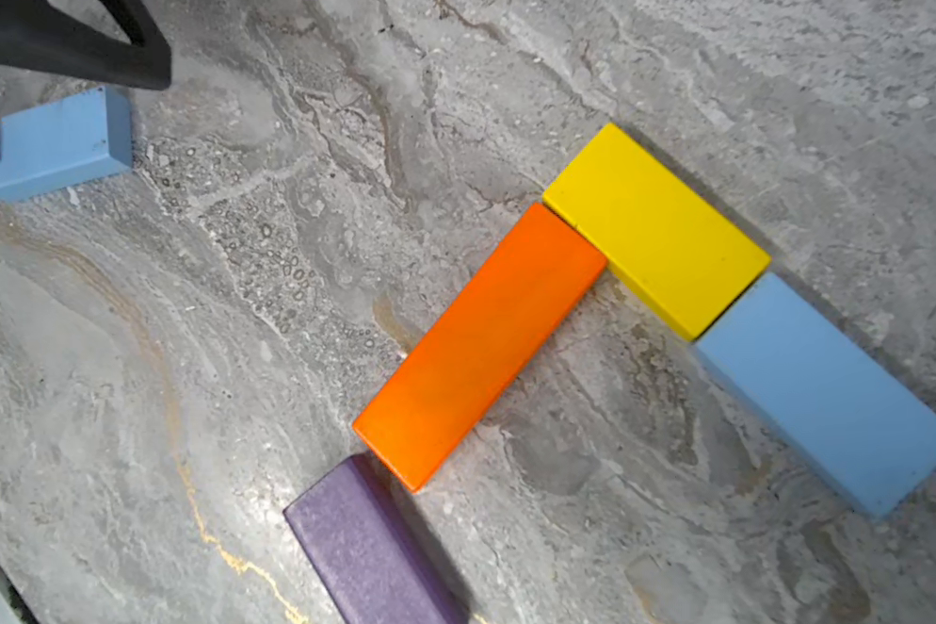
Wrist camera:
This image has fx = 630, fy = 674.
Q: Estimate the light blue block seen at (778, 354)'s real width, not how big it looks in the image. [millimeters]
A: 30mm
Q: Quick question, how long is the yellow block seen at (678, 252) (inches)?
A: 2.4in
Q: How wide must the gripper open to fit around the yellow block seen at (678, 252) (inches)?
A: 1.2in
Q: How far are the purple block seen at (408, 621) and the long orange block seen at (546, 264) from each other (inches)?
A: 4.3in
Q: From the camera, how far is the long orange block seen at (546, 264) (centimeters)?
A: 19.6cm
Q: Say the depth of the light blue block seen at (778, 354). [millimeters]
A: 175mm
